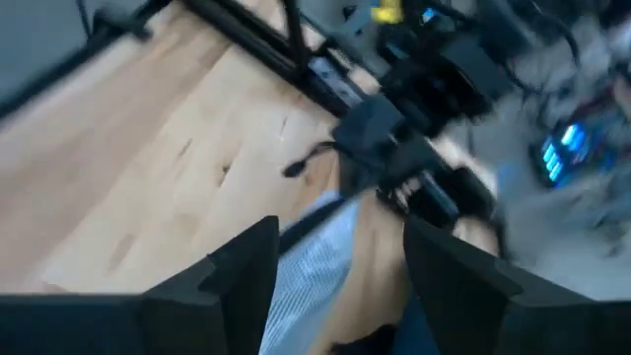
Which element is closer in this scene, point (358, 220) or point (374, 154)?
point (374, 154)

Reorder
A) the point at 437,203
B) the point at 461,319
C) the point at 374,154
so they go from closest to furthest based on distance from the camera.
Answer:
the point at 461,319
the point at 374,154
the point at 437,203

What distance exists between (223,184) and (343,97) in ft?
0.862

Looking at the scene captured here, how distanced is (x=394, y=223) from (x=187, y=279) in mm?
460

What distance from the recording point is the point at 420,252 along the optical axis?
3.62 inches

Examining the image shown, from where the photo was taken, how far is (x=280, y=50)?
51.7 cm

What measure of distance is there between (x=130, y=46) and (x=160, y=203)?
0.683ft

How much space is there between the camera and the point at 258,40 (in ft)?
1.643

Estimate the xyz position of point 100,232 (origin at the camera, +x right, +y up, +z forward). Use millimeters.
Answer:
(-187, -47, 277)

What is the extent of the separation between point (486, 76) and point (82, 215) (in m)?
0.345

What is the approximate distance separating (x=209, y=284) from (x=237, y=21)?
51.7cm

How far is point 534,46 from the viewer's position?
0.236m

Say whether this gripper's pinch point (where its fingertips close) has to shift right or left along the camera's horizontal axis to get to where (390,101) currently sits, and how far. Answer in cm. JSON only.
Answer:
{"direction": "right", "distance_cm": 4.9}

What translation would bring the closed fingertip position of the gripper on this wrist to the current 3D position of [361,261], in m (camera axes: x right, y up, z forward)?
(0.052, -0.092, 0.314)

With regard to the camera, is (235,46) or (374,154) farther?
(235,46)

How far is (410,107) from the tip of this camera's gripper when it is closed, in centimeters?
17.4

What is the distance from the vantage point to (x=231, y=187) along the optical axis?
36.8 cm

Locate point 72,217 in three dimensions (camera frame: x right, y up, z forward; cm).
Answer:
(-20.7, -3.3, 27.1)

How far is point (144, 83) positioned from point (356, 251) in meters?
0.335

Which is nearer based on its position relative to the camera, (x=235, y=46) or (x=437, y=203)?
(x=437, y=203)

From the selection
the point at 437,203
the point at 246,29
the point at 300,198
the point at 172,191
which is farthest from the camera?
the point at 246,29

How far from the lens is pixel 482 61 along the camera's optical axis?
0.745 ft

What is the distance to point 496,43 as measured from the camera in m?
0.238

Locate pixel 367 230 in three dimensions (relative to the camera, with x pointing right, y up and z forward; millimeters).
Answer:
(76, -74, 457)

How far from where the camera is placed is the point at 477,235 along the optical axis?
0.589 meters

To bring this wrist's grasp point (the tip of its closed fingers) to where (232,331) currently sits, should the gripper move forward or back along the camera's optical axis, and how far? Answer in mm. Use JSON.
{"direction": "back", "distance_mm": 48}

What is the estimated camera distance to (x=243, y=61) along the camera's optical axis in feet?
1.575
